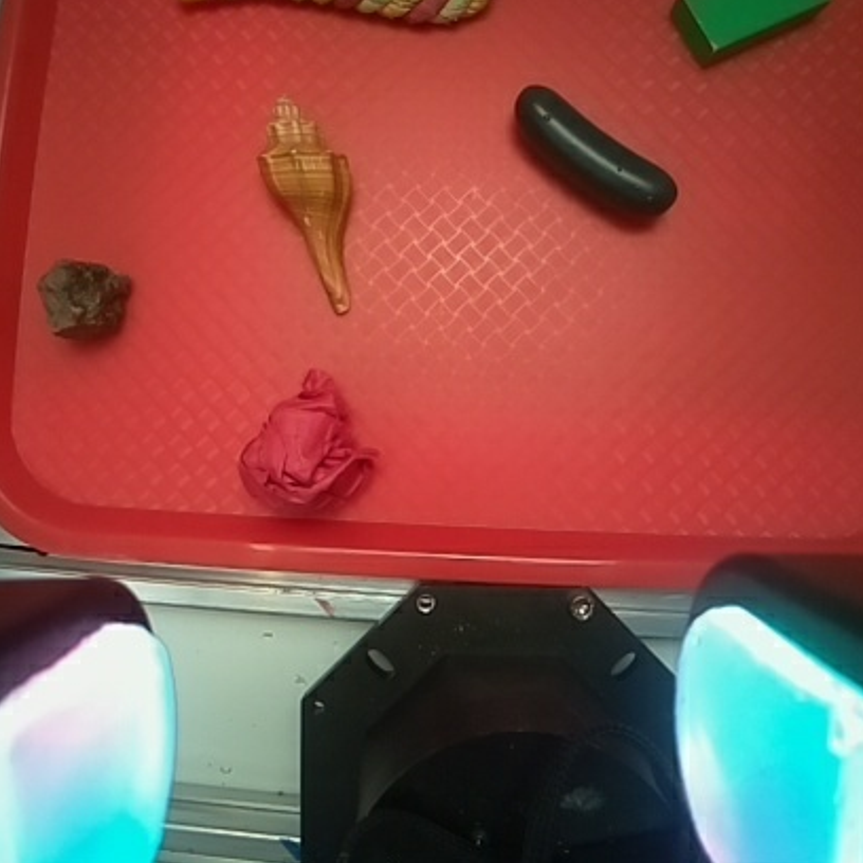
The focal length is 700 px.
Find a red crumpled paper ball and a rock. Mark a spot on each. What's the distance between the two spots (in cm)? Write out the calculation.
Red crumpled paper ball: pixel (305, 447), depth ≈ 24.9 cm
Rock: pixel (87, 297), depth ≈ 27.2 cm
Offset across the image ≈ 10.6 cm
Depth offset = 27.2 - 24.9 = 2.3 cm
Distance = √(offset across the image² + depth offset²) = √(10.6² + 2.3²) = 10.8 cm
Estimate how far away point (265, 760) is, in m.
0.285
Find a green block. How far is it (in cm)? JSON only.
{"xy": [751, 7], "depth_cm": 28.9}
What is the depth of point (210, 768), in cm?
28.5
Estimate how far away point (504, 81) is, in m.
0.302
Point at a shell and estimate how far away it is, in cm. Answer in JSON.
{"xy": [311, 197], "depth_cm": 27.6}
